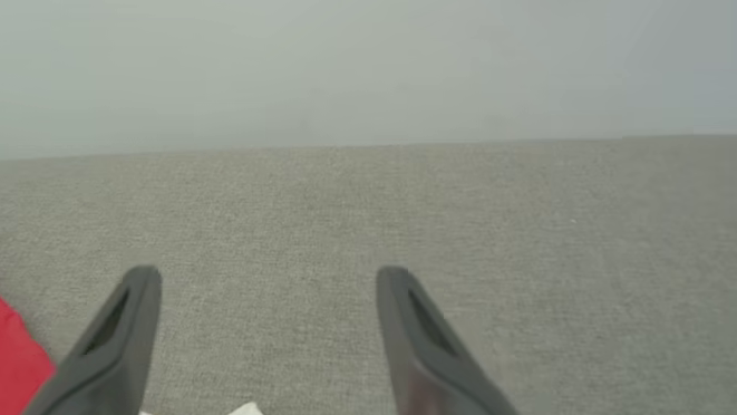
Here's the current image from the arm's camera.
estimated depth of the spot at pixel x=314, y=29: 56.4 cm
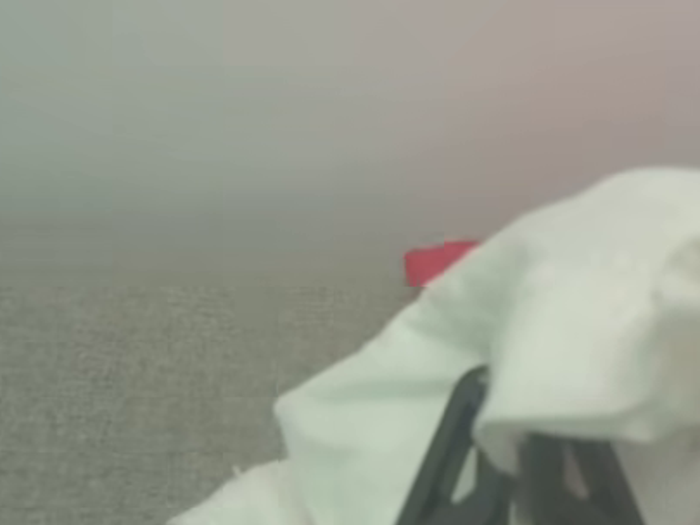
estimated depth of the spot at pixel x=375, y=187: 44.0 cm
